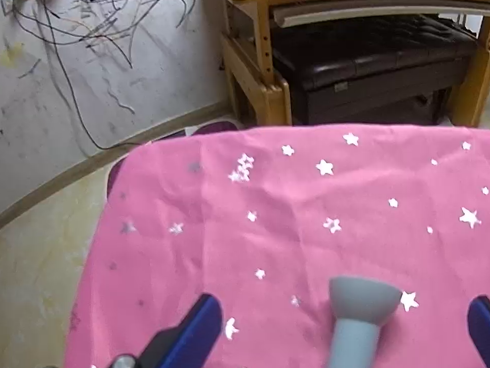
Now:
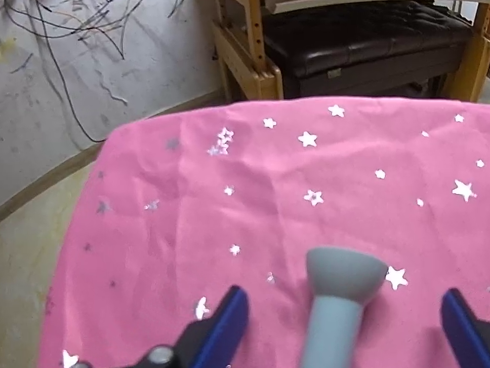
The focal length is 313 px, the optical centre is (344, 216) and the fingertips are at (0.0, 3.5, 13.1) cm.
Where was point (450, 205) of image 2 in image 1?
[457, 232]
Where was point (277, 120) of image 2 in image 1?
[295, 147]
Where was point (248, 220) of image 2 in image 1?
[272, 246]
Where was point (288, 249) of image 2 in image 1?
[310, 274]
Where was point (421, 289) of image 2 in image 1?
[431, 310]
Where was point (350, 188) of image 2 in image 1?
[365, 216]
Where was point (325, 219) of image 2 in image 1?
[343, 245]
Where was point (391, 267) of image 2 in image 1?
[404, 291]
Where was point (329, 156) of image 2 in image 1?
[346, 185]
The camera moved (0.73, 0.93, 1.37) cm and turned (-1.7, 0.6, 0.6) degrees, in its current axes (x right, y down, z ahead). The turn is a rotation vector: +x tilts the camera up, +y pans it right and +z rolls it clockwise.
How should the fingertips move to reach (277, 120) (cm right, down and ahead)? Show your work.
Match in image 1: (295, 147)
Lens distortion: too large to triangulate
Depth ≈ 19.7 cm
Right of the camera ≈ -4.4 cm
Down from the camera ≈ -6.3 cm
Offset = (right, down, depth) − fingertips = (-4.4, -6.3, 19.7) − (0.0, 3.5, 13.1) = (-4.4, -9.8, 6.6) cm
Would closing now pinch that exact spot? no
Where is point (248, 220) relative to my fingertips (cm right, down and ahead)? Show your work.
Match in image 1: (272, 246)
Lens distortion: small
With the camera's turn undone = (272, 246) rotated by (1.7, -0.6, -0.6) degrees = (269, 237)
Disparity in x = 269 − 248 = 21 px
Pixels from centre = 269 − 344 = -75 px
Depth = (focal length × move right − pixels from centre × move ahead) / disparity = (313 × 0.73 − (-75) × 1.37) / 21 = (228.49 − (-102.75)) / 21 = 331.24 / 21 = 15.8 cm
Right of the camera ≈ -5.0 cm
Down from the camera ≈ 0.2 cm
Offset = (right, down, depth) − fingertips = (-5.0, 0.2, 15.8) − (0.0, 3.5, 13.1) = (-5.0, -3.3, 2.7) cm
Would closing now pinch that exact spot? no
